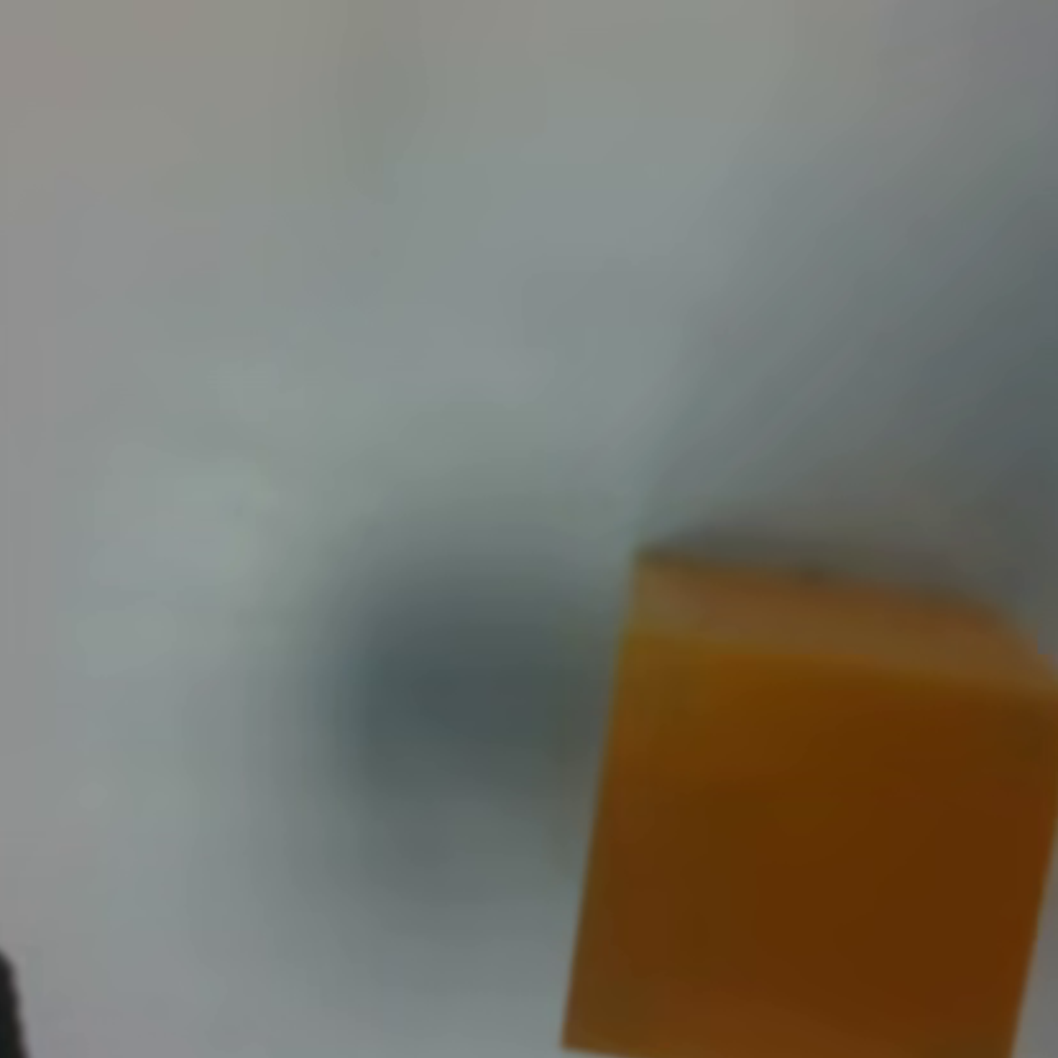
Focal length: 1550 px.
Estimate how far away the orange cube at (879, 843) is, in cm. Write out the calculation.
Actual span ≈ 3.7 cm
Edges: (602, 796), (1043, 871)
Span in pixels = √((1043 - 602)² + (871 - 796)²) = 447 px
Distance from the camera = focal length · actual span / span in pixels = 1550 · 3.7 / 447 = 12.8 cm
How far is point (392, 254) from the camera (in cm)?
15.6
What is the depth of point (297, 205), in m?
0.156
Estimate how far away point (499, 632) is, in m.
0.161
